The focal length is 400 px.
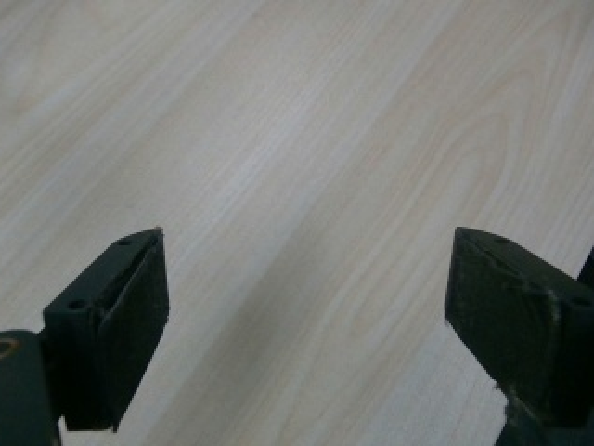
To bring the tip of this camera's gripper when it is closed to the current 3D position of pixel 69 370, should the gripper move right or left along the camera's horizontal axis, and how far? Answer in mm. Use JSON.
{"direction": "left", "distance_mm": 41}

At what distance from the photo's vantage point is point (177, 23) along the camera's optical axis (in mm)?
193

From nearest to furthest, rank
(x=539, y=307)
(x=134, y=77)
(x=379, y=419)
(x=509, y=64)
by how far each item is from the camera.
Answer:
(x=539, y=307), (x=379, y=419), (x=134, y=77), (x=509, y=64)

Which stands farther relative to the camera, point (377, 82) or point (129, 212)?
point (377, 82)

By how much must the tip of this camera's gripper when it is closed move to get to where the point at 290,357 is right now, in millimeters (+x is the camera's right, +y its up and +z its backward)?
(-6, -45, -43)

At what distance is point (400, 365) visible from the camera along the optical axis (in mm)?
160

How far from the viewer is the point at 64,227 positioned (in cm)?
16.2

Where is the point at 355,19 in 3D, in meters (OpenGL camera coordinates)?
(0.029, 0.102, -0.203)

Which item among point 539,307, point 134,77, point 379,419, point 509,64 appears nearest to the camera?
point 539,307

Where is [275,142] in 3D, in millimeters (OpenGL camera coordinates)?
(-10, 36, -181)

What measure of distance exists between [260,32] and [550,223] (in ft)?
0.53

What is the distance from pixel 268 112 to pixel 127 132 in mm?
64

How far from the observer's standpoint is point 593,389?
0.225ft

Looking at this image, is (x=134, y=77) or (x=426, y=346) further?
(x=134, y=77)

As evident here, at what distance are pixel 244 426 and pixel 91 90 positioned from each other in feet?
0.52

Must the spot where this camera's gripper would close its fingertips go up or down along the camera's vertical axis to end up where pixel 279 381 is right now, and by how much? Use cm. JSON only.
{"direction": "down", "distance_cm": 5.4}

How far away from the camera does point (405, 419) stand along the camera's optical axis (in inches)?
6.10

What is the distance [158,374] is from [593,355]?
0.14 metres

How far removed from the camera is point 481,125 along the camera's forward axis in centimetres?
19.2

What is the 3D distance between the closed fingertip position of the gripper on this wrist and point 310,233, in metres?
0.06

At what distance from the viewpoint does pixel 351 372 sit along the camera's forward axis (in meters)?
0.16

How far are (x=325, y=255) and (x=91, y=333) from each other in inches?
4.55

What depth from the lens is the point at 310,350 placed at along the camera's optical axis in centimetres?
15.9

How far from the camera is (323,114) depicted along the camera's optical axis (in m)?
0.19

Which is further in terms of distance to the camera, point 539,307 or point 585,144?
point 585,144

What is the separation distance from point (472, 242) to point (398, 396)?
0.305 feet

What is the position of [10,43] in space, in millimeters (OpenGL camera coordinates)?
(-136, 85, -183)
